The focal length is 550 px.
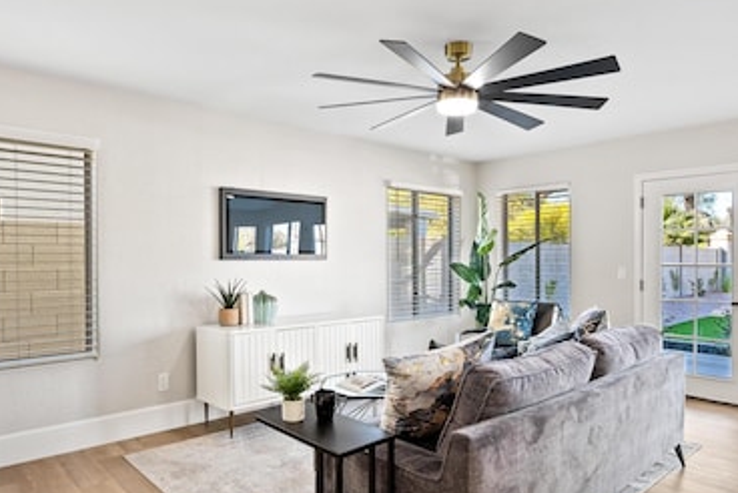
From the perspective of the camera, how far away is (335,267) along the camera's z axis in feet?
16.7

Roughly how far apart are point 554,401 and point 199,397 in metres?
2.78

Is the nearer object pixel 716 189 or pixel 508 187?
pixel 716 189

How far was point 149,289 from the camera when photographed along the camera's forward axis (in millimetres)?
3877

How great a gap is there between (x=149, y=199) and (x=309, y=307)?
5.46 feet

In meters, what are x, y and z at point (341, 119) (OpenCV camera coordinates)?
(-0.22, -1.04, 4.58)

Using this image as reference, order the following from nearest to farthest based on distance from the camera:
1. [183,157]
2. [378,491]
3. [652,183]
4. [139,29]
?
[378,491]
[139,29]
[183,157]
[652,183]

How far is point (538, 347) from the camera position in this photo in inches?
104

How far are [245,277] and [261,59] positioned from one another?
1.80 m

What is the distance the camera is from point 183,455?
339cm

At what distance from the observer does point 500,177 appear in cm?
629

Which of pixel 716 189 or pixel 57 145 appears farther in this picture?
pixel 716 189

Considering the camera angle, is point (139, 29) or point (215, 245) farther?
point (215, 245)

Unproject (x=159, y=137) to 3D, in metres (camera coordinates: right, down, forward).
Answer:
(-1.51, -0.78, 3.99)

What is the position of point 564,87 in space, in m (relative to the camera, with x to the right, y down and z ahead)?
(1.35, -1.09, 3.88)

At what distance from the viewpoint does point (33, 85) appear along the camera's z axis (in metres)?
3.45

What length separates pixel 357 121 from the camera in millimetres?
4648

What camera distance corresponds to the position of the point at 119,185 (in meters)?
3.77

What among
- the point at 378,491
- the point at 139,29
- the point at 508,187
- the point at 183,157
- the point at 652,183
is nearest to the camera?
the point at 378,491

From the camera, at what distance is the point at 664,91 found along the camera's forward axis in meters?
3.86

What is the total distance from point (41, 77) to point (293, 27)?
179cm

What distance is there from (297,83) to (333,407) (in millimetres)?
2360

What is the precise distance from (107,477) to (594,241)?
4.61 meters
